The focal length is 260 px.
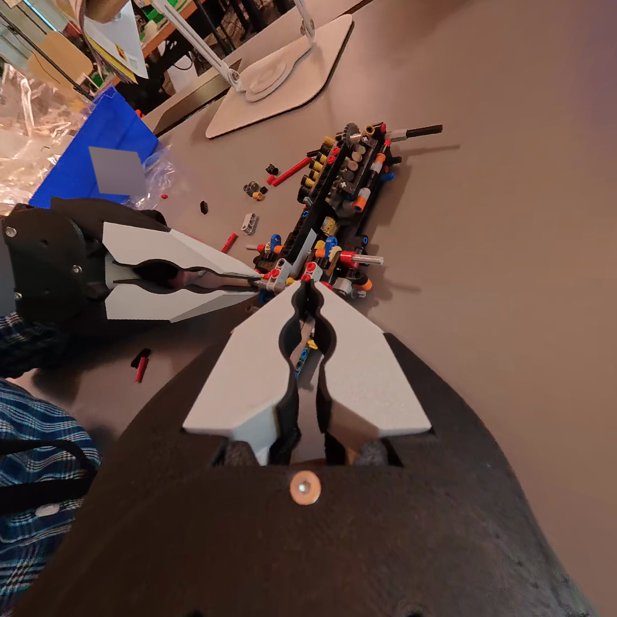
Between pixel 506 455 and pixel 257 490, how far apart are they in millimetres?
116

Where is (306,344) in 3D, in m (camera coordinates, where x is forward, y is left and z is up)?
(0.170, 0.001, -0.024)

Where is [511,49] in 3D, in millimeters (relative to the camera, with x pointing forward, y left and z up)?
(196, -154, 196)

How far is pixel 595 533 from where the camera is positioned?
92mm

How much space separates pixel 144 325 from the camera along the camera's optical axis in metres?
0.18

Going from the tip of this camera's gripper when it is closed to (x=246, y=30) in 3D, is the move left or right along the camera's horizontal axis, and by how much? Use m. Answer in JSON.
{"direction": "left", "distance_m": 0.774}

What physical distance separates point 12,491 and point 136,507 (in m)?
0.19

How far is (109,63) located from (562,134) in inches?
21.57

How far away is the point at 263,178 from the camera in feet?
0.96

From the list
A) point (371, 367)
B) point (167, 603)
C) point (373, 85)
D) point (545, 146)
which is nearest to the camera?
point (167, 603)

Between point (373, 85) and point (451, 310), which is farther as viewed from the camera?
point (373, 85)

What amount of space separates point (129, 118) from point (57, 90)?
108 millimetres

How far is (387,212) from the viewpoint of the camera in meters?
0.19

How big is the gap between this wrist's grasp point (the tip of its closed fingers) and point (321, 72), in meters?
0.32

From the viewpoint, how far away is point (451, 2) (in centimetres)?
25.4

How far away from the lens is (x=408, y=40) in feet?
0.86

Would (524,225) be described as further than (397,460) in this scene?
Yes

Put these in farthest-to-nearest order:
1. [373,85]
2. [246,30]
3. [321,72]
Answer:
[246,30]
[321,72]
[373,85]

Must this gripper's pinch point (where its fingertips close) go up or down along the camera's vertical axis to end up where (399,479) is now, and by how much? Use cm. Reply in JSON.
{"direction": "down", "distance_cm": 4.8}

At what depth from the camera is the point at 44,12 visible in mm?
4343

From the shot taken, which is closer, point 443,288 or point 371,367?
point 371,367

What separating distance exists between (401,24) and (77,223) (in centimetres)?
37.3

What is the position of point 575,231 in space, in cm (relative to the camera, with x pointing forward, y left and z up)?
(13.0, -13.4, 3.9)

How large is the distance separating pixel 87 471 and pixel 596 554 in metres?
0.29

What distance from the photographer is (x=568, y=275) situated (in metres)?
0.12

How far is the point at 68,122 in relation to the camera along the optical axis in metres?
0.44

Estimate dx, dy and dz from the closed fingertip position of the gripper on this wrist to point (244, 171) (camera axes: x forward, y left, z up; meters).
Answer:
(0.169, 0.080, 0.155)
